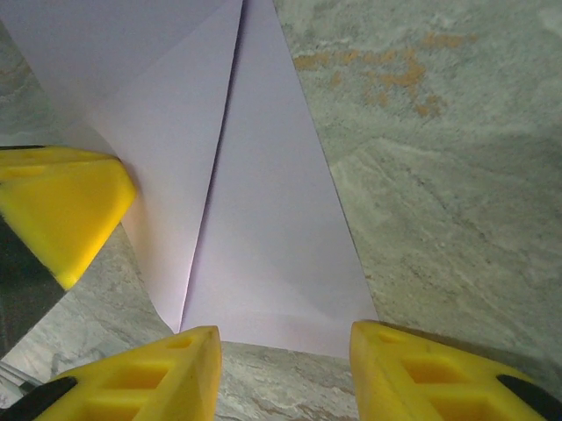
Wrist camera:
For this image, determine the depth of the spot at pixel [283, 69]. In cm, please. It's about 7.6 centimetres away.
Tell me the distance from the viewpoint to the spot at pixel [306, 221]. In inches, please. Depth: 3.5 inches.
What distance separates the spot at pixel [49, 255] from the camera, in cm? Depth: 9.7 centimetres.
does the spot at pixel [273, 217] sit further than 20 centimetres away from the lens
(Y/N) N
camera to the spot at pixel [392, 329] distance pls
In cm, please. Approximately 8.5 centimetres.
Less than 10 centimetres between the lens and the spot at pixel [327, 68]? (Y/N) Y
